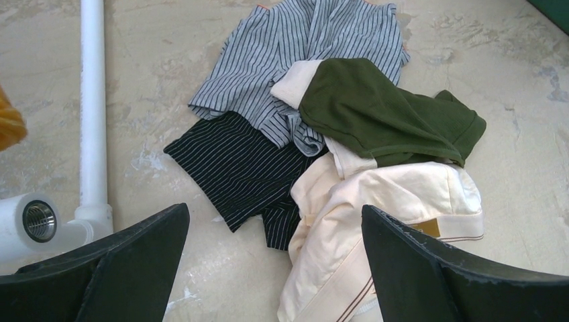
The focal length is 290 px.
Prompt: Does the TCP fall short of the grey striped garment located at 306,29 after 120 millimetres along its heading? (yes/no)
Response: Yes

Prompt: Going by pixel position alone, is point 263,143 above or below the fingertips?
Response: Above

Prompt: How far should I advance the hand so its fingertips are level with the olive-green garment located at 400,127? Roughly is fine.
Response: 0.14 metres

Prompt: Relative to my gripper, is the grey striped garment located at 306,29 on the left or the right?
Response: Right

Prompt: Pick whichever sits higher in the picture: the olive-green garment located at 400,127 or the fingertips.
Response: The olive-green garment located at 400,127

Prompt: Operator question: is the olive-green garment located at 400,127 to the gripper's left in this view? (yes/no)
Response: No

